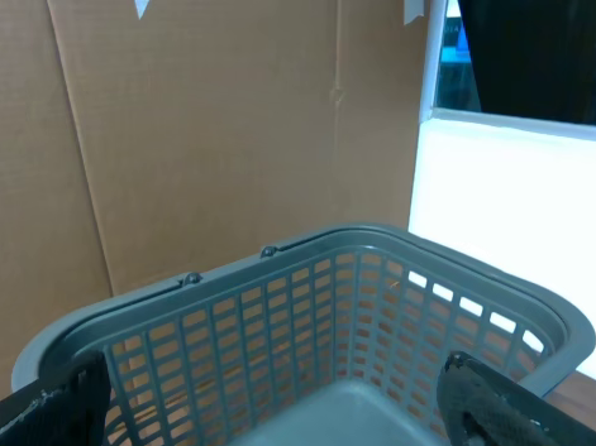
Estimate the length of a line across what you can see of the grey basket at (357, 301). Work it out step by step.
True size: about 45.9 cm
Opposite edges: (27, 347), (594, 333)
Size in the image = sqrt((594 - 27)^2 + (347 - 333)^2) = 567 px
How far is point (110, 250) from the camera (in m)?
0.484
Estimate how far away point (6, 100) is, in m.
0.376
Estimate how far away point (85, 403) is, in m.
0.089
